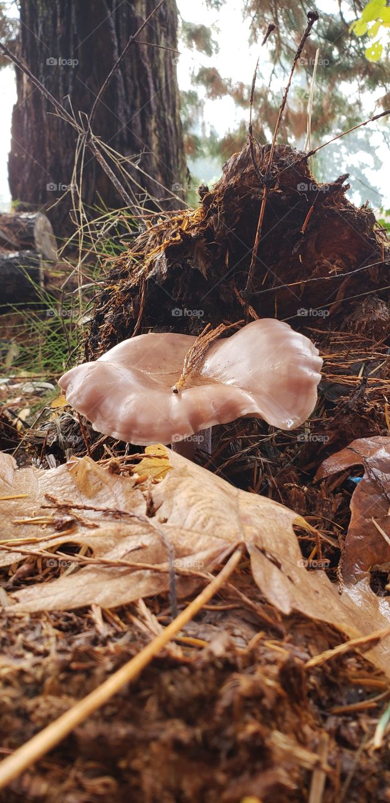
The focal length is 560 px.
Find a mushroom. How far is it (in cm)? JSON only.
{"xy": [197, 386], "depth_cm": 26.8}
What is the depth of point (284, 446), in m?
0.311
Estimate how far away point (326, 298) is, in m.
0.336
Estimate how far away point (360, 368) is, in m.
0.330
